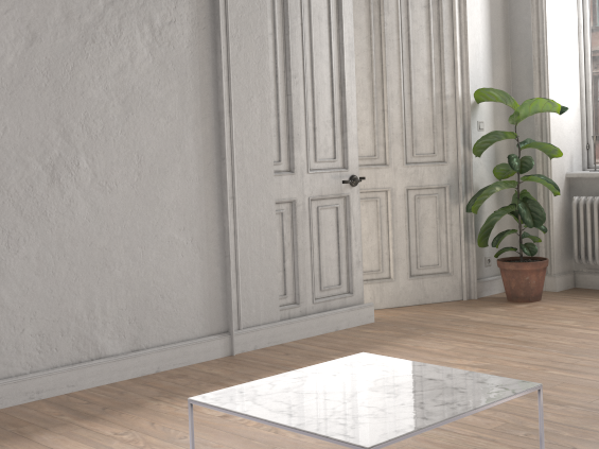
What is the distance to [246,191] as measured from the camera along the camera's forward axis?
19.0ft

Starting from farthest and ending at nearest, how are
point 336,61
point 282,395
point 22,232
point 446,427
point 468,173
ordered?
point 468,173 → point 336,61 → point 22,232 → point 446,427 → point 282,395

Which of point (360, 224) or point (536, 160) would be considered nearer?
point (360, 224)

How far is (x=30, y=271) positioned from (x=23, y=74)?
0.99 metres

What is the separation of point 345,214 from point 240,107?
1153 millimetres

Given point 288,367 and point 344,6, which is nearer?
point 288,367

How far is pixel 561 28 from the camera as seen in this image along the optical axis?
7.43 metres

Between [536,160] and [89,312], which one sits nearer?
[89,312]

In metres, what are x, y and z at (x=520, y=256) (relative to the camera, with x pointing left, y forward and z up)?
(-1.68, 7.12, -0.24)

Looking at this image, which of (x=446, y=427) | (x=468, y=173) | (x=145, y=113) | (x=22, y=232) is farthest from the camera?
(x=468, y=173)

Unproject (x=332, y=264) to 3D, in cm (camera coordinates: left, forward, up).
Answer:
(-22, 636, -27)

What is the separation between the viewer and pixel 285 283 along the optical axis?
19.9 ft

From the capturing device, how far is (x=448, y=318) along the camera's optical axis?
257 inches

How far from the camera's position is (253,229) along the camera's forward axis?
5.85 m

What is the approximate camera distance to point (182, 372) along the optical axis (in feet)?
17.6

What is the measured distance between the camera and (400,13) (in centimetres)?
697

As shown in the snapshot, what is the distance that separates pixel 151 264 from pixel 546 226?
3515mm

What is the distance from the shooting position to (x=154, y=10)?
5.31 metres

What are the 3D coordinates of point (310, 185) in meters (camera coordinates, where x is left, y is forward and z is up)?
(-0.07, 6.17, 0.26)

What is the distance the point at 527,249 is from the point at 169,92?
3.04m

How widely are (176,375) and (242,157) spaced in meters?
1.36

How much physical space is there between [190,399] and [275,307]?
2753 mm

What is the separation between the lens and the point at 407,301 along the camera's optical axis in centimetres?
711
